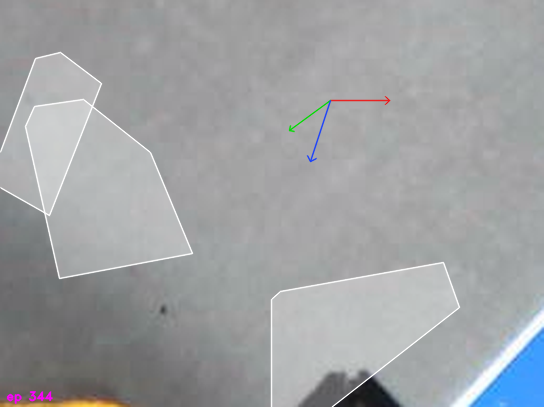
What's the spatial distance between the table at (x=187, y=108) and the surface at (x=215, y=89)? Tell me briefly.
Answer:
It's about 1.7 centimeters.
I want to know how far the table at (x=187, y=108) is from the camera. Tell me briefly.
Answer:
Maybe 48.1 centimeters.
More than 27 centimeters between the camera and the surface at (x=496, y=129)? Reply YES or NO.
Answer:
YES
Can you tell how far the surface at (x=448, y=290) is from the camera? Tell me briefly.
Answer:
Roughly 42.9 centimeters from the viewpoint.
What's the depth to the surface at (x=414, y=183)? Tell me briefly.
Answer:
The depth is 45.6 centimeters.
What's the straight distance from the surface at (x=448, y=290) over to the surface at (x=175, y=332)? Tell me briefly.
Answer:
Just about 12.4 centimeters.
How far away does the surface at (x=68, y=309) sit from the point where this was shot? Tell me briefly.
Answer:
The depth is 43.4 centimeters.
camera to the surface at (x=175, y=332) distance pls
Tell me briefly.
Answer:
42.6 centimeters from the camera.
